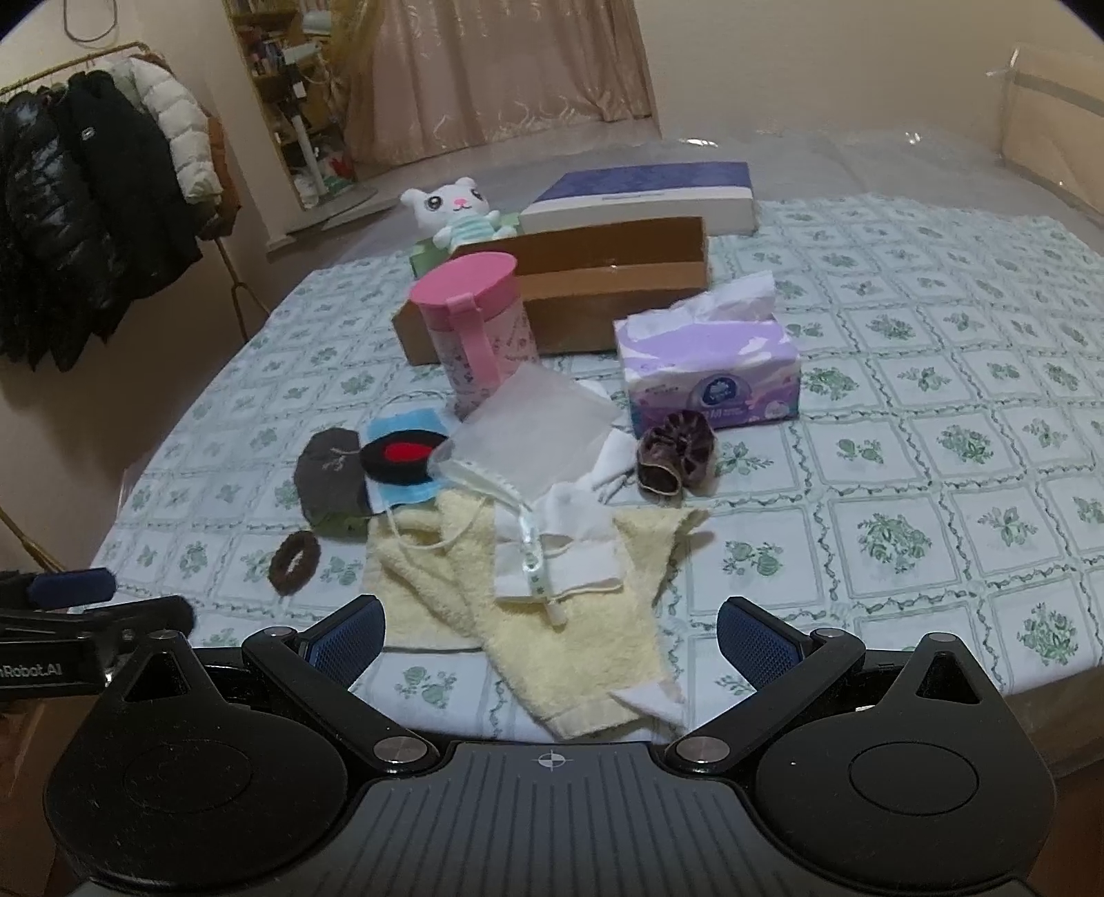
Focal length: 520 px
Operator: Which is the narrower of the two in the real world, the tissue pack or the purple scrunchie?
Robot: purple scrunchie
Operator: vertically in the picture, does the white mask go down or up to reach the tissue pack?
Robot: up
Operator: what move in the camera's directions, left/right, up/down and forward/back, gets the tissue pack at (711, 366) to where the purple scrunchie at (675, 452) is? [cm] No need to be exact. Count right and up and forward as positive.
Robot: [-3, -6, -1]
